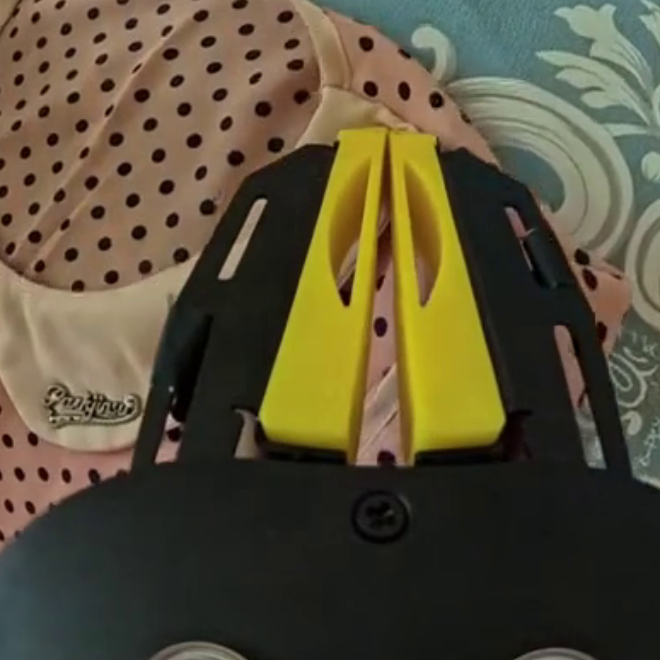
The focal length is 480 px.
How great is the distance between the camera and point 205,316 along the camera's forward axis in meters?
0.080

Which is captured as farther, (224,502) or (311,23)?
(311,23)

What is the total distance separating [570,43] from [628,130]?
0.129ft

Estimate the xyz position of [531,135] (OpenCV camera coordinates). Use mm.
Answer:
(69, -63, 142)

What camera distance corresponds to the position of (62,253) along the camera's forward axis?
0.556 ft

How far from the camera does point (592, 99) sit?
0.136m

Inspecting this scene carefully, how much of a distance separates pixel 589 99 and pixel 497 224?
9.7cm

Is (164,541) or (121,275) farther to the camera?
(121,275)

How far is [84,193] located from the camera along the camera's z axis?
0.167 m

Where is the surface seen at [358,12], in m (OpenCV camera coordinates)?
(0.009, -0.114, 0.146)

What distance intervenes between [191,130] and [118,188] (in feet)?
0.118

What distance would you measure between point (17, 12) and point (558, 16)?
0.815ft

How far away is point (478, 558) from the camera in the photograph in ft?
0.171

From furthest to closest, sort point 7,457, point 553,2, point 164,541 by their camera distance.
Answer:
1. point 7,457
2. point 553,2
3. point 164,541

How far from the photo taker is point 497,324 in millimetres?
75

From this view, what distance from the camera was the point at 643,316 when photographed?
0.146 meters

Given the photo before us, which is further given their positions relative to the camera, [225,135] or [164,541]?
[225,135]

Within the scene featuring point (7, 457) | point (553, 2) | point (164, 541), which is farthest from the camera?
point (7, 457)

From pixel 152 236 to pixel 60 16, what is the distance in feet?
0.373

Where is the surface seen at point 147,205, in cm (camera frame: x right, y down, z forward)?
(-6.7, -4.1, 16.4)

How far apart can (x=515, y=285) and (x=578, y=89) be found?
0.358ft

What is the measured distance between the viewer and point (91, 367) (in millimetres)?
173

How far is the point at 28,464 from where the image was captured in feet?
0.592
